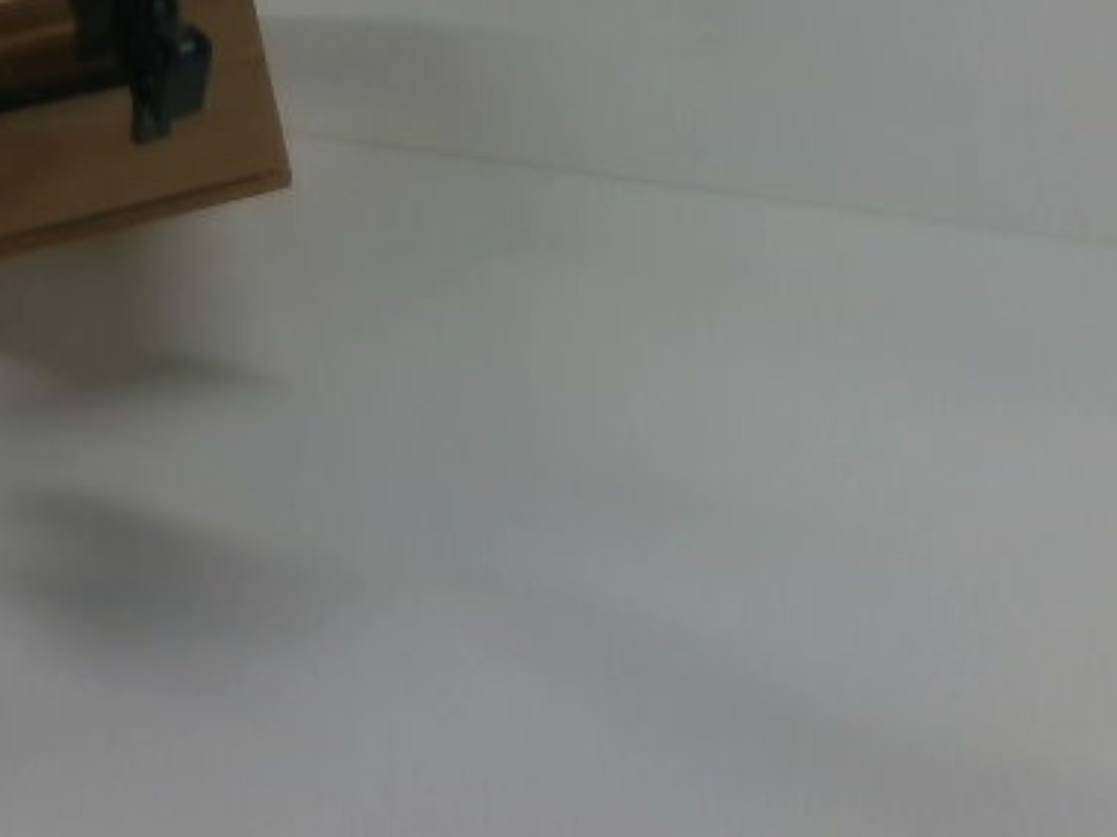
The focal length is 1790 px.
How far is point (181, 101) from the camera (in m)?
0.957
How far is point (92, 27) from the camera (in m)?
1.018
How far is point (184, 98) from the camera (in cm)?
95.9
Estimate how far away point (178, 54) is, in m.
0.915
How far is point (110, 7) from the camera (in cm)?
93.3
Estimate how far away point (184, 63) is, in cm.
92.2
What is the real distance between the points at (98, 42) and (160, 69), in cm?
12.4
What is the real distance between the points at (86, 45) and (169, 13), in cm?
11.7
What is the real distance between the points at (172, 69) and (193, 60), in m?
0.012
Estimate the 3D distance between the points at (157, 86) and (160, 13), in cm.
3.8
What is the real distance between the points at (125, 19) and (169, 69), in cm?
4.5
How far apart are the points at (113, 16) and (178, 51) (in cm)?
4.7
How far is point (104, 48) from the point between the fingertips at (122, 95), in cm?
3.3
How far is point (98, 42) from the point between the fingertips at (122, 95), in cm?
3.5
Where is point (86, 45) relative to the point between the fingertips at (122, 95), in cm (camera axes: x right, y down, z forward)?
-2.1, -2.9, 0.2
